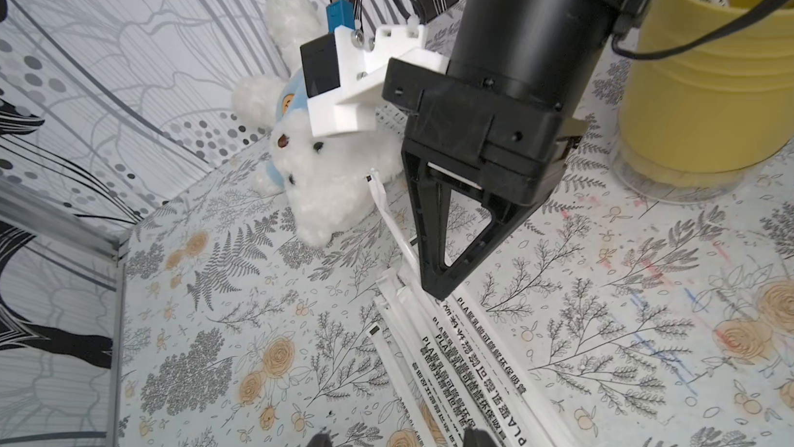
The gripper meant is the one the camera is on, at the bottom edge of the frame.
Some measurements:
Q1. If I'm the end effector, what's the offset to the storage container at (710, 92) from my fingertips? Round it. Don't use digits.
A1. nineteen centimetres right; eight centimetres up; fifteen centimetres forward

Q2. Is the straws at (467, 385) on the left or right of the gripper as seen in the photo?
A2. right

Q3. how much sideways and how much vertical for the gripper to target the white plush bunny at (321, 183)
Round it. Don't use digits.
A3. seven centimetres left; one centimetre up

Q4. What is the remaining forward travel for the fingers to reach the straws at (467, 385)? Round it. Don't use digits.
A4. thirteen centimetres

